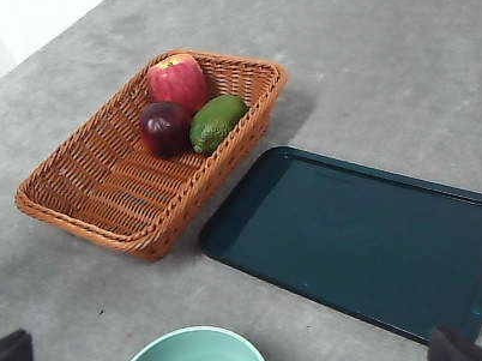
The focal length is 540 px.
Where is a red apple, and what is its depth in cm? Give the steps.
Pixel: (176, 78)
Endpoints: (150, 91), (203, 79)
Size in pixels = sqrt((203 - 150)^2 + (91 - 79)^2) = 54 px
Real size: about 6.5 cm
Distance = focal length * real size / size in pixels = 540 * 6.5 / 54 = 65.0 cm
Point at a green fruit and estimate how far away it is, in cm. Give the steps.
Pixel: (214, 121)
Endpoints: (193, 145), (235, 96)
Size in pixels = sqrt((235 - 193)^2 + (145 - 96)^2) = 65 px
Real size: about 7.2 cm
Distance = focal length * real size / size in pixels = 540 * 7.2 / 65 = 59.8 cm
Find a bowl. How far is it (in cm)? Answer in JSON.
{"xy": [185, 354], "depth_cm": 43.1}
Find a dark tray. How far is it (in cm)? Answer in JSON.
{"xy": [408, 253], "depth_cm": 47.9}
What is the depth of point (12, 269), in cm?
58.3
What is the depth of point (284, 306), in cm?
47.6
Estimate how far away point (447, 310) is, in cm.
43.5
